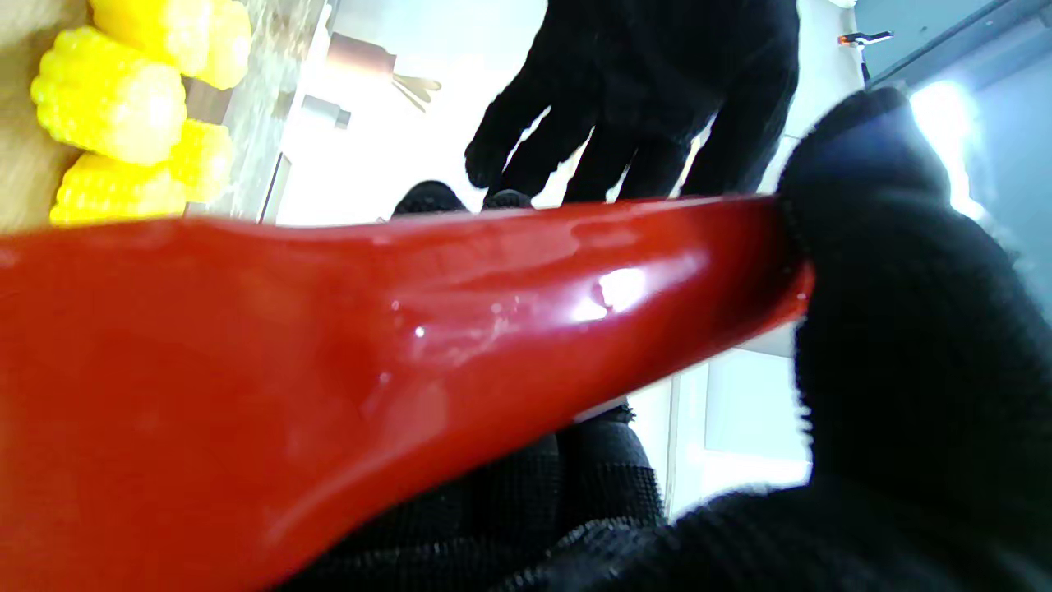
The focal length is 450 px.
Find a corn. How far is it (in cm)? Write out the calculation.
Location: (108, 93)
Edge pixels: (86, 148), (134, 50)
Apparent size = √((134 - 86)² + (148 - 50)²) = 109 px
Actual size ≈ 4.4 cm
Depth = focal length × actual size / apparent size = 450 × 4.4 / 109 = 18.2 cm
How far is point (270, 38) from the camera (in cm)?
42.7
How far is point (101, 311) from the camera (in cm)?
4.7
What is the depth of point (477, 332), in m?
0.063
